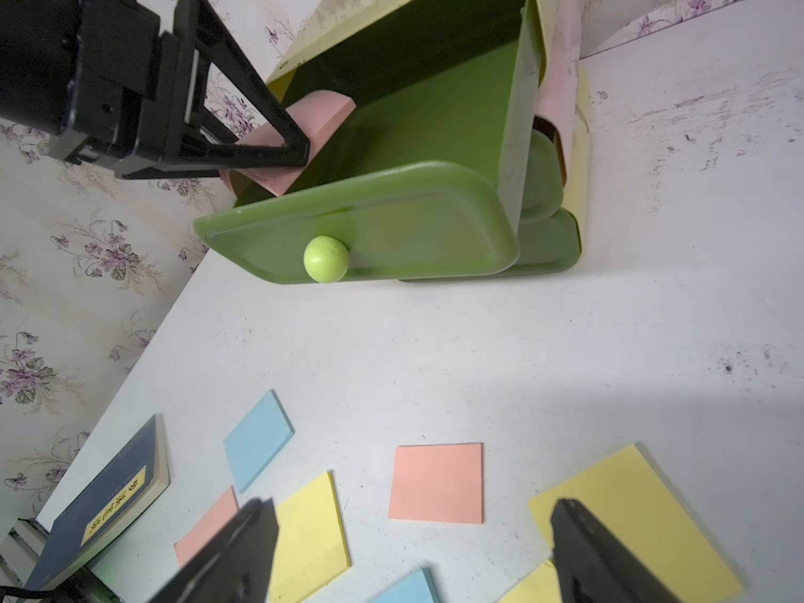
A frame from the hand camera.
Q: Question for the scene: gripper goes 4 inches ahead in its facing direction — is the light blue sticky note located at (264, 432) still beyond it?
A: yes
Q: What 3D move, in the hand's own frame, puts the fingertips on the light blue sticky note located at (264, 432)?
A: It's 6 inches to the left, 8 inches down and 9 inches forward in the gripper's frame.
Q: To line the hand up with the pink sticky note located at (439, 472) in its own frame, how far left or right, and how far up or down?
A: The in-plane displacement from the gripper axis to the pink sticky note located at (439, 472) amounts to 1 inch to the right and 6 inches down.
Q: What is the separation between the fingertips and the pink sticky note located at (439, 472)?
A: 8 inches.
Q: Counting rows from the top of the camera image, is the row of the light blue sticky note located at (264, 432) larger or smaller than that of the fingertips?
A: The row number is smaller for the light blue sticky note located at (264, 432).
